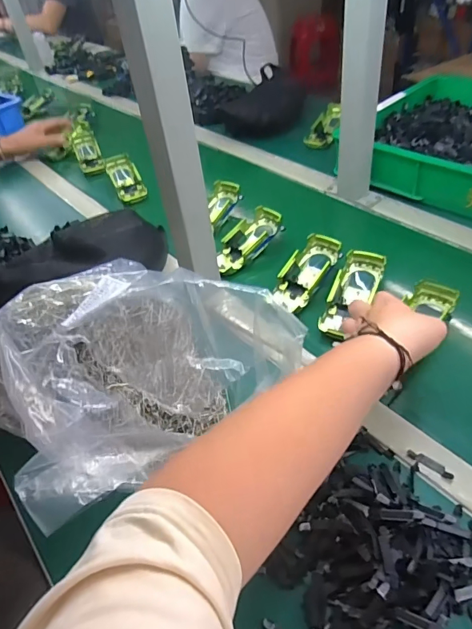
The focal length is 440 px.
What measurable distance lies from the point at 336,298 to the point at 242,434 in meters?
0.327

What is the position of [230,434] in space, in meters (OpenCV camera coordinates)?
(-0.004, 0.081, 0.297)

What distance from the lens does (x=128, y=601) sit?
0.690 feet

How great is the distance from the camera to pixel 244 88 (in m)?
1.238

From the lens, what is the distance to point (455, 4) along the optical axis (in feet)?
7.180

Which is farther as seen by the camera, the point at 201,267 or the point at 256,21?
the point at 256,21

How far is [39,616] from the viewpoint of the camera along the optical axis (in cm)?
21.8

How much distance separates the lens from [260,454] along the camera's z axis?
286 mm

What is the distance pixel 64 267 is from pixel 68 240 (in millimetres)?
41

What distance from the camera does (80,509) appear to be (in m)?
0.353

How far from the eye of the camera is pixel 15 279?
2.072ft

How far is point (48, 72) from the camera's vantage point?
1610 mm

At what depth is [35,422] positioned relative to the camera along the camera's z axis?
1.246 ft

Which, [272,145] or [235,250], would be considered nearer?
[235,250]

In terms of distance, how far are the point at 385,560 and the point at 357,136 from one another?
0.591 meters

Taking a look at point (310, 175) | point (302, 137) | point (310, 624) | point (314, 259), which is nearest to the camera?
point (310, 624)

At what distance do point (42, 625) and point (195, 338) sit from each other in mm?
352

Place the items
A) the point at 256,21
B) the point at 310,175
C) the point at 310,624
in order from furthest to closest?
1. the point at 256,21
2. the point at 310,175
3. the point at 310,624

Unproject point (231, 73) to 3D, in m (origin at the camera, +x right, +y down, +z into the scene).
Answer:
(-0.015, -0.821, 1.506)

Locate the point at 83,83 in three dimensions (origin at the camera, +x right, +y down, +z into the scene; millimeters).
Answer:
(-529, -803, 1534)

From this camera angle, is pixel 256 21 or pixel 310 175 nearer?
pixel 310 175

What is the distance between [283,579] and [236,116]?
2.814 ft

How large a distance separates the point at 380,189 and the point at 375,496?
0.548 metres
